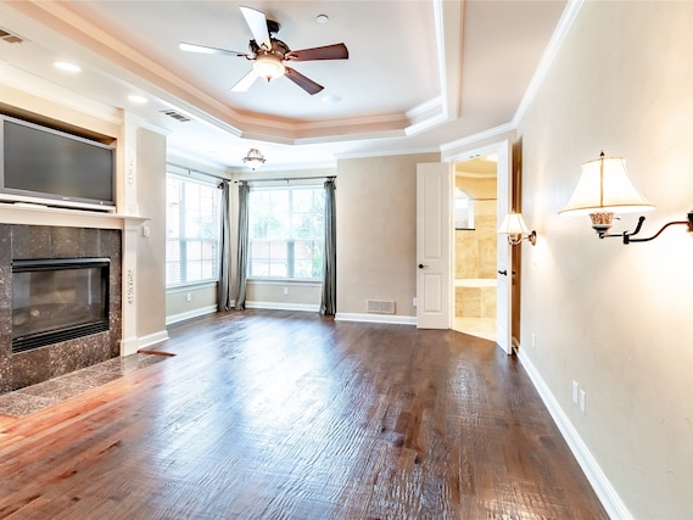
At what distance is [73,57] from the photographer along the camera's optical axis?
9.71ft

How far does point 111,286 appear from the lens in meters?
4.21

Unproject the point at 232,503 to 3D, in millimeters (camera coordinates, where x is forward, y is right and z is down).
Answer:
(1851, -560, 1189)

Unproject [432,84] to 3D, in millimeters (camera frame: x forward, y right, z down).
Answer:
(4087, 915, -1865)

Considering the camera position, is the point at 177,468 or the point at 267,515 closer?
the point at 267,515

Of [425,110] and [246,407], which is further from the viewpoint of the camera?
[425,110]

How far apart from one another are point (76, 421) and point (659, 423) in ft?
11.1

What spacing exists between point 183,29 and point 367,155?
356 cm

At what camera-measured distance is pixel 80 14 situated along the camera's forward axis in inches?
111

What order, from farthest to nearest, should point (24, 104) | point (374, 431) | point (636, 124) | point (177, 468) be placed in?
point (24, 104)
point (374, 431)
point (177, 468)
point (636, 124)

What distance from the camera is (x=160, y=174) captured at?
191 inches

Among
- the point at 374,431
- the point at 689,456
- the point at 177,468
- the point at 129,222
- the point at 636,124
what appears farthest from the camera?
the point at 129,222

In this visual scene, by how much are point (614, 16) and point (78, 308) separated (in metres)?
4.86

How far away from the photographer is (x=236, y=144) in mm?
5621

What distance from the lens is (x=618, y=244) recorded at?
1.80 meters

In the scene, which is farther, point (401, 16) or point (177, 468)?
point (401, 16)

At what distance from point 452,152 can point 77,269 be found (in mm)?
4940

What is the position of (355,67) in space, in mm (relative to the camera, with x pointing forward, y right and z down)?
(3706, 79, -1865)

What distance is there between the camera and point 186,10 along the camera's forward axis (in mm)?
2802

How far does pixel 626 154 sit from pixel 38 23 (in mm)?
3704

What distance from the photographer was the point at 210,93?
433 centimetres

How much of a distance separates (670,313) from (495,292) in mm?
5646

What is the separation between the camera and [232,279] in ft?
24.8
